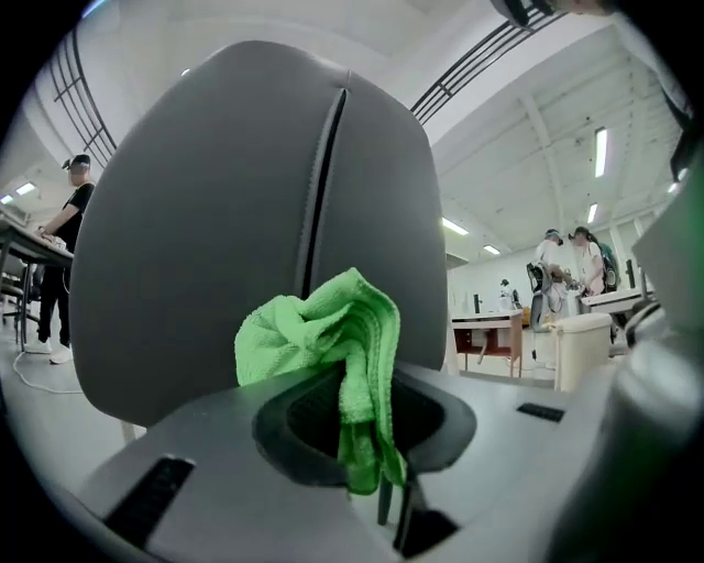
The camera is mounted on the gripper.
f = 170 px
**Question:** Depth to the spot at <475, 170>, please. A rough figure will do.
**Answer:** The depth is 206 cm.

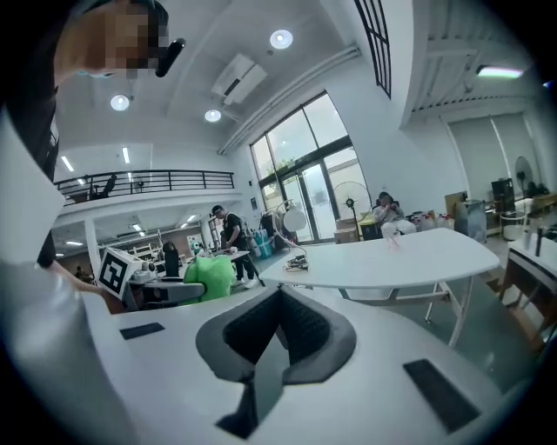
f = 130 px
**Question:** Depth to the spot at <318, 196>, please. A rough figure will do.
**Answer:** The depth is 379 cm.

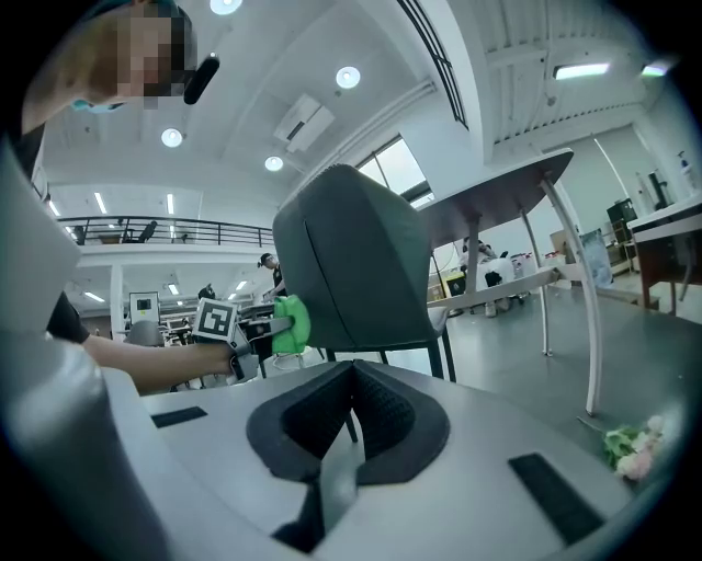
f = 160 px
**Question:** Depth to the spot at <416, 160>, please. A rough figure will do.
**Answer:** The depth is 328 cm.

